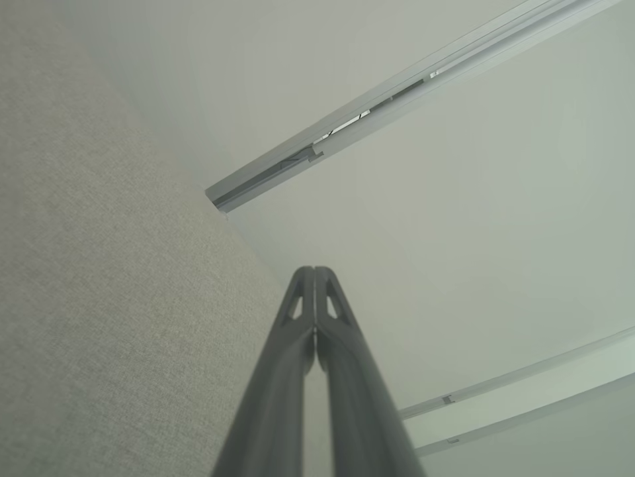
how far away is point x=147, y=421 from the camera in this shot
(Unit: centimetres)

approx. 19.0 centimetres

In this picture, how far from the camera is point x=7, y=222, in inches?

approx. 6.6 inches

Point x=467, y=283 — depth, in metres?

approx. 0.890 metres

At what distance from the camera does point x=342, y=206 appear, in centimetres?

approx. 77.0 centimetres

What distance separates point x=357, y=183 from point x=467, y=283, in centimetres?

approx. 43.6 centimetres

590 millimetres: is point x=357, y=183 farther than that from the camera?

yes

